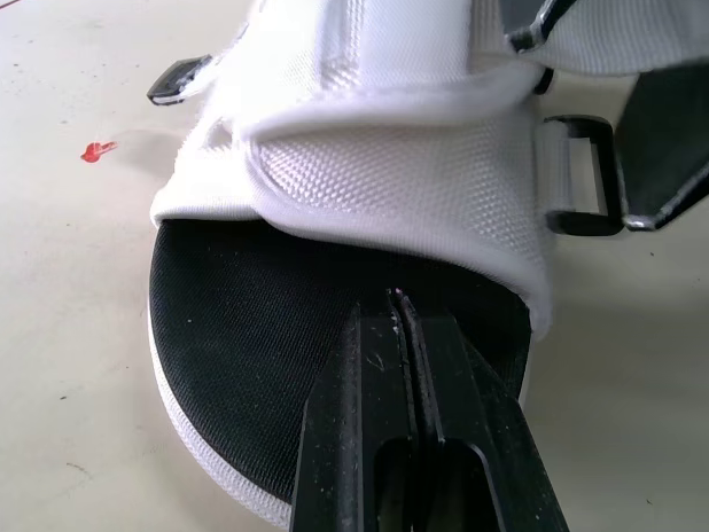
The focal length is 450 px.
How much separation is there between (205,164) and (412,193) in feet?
0.168

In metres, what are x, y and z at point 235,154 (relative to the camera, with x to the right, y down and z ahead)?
(-0.025, -0.024, 0.096)

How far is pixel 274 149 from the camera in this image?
0.090m

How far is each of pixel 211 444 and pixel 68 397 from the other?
4.2 centimetres

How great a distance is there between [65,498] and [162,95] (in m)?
0.133

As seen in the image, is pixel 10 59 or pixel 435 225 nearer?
pixel 435 225

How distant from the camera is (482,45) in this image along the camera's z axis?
8.2 cm

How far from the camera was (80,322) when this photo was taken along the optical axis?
0.116 meters

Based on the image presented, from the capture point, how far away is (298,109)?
0.086m

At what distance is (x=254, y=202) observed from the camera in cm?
9.1

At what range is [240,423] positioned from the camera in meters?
0.089

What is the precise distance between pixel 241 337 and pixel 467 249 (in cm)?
5.2

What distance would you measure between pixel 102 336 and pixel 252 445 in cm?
5.5

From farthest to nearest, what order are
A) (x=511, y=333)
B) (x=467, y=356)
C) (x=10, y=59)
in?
1. (x=10, y=59)
2. (x=511, y=333)
3. (x=467, y=356)

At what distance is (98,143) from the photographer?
16.8 cm

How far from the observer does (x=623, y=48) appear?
85 millimetres

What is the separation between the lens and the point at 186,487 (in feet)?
0.310

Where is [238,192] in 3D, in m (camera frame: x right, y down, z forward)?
(-0.025, -0.016, 0.097)

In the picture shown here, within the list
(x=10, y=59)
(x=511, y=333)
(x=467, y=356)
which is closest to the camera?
(x=467, y=356)

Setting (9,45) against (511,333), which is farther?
(9,45)

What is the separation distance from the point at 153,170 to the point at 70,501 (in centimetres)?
10.7

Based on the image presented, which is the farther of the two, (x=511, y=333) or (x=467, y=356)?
(x=511, y=333)

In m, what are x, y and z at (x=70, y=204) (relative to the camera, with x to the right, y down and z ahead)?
(-0.092, -0.020, 0.145)
